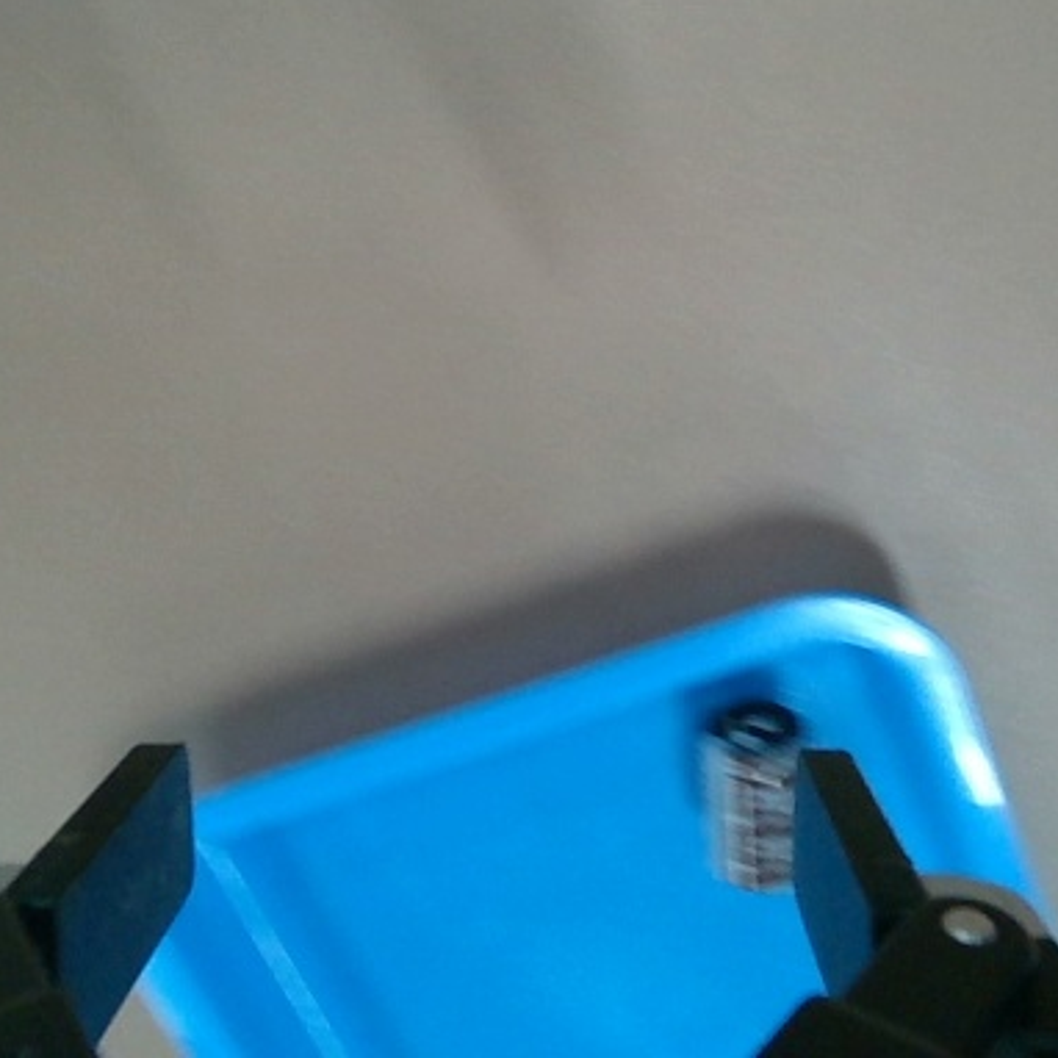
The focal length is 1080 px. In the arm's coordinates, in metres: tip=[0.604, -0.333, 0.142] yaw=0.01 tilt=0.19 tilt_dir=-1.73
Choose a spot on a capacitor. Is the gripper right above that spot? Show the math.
Capacitor: at (751, 796)
Where the gripper would land: (540, 477)
Offset right in the image: about 0.059 m
Offset up in the image: about -0.085 m
Image right, in the arm's axes = (cos(yaw), sin(yaw)) = (cos(0.01), sin(0.01)) = (1.000, 0.010)
Image up, in the arm's axes = (-sin(yaw), cos(yaw)) = (-0.010, 1.000)
Move = offset right * image right + offset up * image up = 0.059 * (1.000, 0.010) + (-0.085) * (-0.010, 1.000) = (0.060, -0.084) m
Goal = tip + move = (0.604, -0.333) + (0.060, -0.084) = (0.664, -0.417) m
Distance to move = sqrt(0.060^2 + (-0.084)^2) = 0.103 m
Lined up (within 0.02 m)? 0.103 >= 0.02, so no
